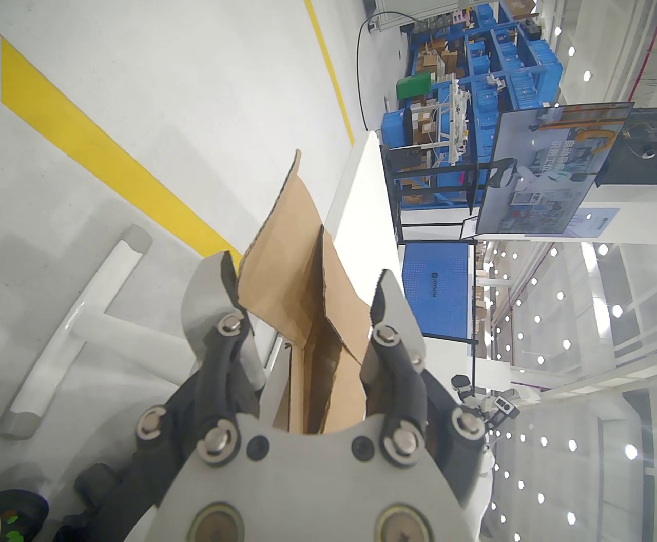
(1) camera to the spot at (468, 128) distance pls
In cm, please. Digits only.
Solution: 295.7
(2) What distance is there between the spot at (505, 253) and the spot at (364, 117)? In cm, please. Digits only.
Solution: 492.4
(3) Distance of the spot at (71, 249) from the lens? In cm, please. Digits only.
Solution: 49.1
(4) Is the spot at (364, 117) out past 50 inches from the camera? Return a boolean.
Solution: true
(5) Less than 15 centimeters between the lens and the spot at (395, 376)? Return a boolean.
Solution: true
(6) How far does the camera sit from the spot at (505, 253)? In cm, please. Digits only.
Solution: 525.9
